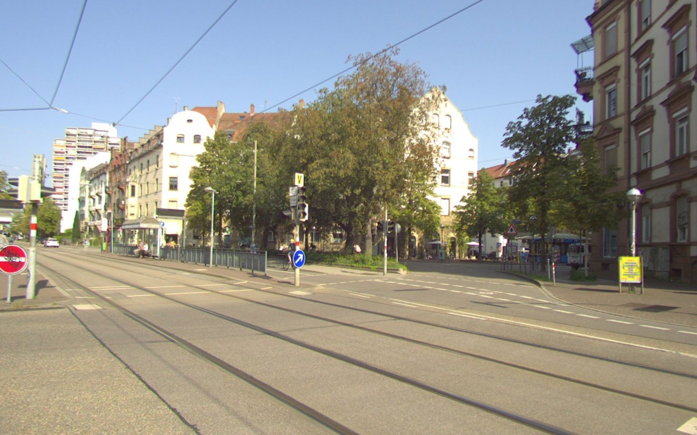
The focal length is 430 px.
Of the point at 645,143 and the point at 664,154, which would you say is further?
the point at 645,143

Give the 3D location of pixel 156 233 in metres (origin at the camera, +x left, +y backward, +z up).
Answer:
(13.31, -29.51, -1.09)

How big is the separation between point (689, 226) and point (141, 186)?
235 feet

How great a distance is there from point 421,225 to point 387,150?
66.5 feet

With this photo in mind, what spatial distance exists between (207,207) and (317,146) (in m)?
21.6

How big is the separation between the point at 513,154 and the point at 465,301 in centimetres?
2010

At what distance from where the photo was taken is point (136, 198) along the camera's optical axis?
238 feet

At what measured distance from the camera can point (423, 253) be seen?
173ft

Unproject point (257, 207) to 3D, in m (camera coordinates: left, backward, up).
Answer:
(8.34, -39.34, 0.92)

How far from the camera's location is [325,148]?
1024 inches

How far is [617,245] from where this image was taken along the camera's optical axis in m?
26.4

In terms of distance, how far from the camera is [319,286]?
14304 mm

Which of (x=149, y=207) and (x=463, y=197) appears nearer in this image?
(x=463, y=197)

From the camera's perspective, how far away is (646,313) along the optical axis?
10966 mm

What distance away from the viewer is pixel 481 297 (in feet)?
42.4

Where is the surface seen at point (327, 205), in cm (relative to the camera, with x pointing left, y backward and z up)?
(156, -3103, 80)

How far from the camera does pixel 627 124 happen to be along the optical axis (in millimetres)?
25313

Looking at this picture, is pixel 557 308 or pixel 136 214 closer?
pixel 557 308

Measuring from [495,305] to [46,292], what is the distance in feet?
37.9

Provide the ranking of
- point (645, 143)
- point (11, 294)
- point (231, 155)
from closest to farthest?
1. point (11, 294)
2. point (645, 143)
3. point (231, 155)

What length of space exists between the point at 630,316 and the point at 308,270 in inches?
686

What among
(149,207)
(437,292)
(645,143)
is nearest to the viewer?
(437,292)

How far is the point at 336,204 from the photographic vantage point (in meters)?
32.9
